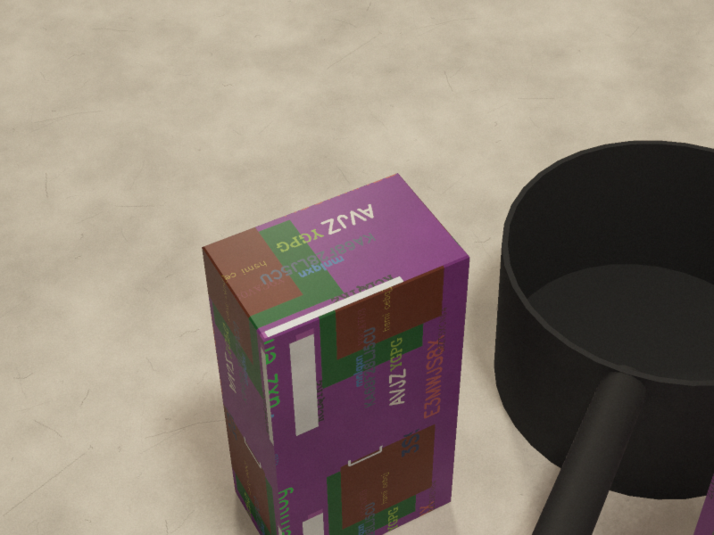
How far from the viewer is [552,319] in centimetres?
72.8

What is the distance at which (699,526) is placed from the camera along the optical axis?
515 millimetres

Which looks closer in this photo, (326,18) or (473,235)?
(473,235)

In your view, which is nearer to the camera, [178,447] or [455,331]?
[455,331]

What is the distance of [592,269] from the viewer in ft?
2.48

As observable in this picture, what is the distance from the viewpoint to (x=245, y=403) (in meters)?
0.56

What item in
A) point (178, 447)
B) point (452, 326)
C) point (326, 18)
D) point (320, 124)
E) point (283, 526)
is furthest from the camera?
point (326, 18)

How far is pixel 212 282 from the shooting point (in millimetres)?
531

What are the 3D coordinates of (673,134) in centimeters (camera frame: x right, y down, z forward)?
(20.8, -8.8, 84.5)

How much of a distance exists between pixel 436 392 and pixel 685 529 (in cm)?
16.0

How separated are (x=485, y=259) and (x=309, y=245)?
26.1 cm

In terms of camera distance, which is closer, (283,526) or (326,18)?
(283,526)

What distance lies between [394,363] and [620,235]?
24.8cm

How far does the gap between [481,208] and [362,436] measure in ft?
0.87

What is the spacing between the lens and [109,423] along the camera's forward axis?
0.69 metres

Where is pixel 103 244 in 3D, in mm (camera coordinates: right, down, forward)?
(-153, -14, 779)

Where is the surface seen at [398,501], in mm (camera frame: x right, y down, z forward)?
(20, 113, 622)

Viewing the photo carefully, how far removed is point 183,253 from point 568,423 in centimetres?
26.5

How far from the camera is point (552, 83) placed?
88.4 cm

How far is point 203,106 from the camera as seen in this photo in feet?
2.85

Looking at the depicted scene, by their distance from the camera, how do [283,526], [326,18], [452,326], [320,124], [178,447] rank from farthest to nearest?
1. [326,18]
2. [320,124]
3. [178,447]
4. [283,526]
5. [452,326]

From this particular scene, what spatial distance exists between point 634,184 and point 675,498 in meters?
0.18

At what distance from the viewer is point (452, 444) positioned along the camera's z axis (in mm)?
612
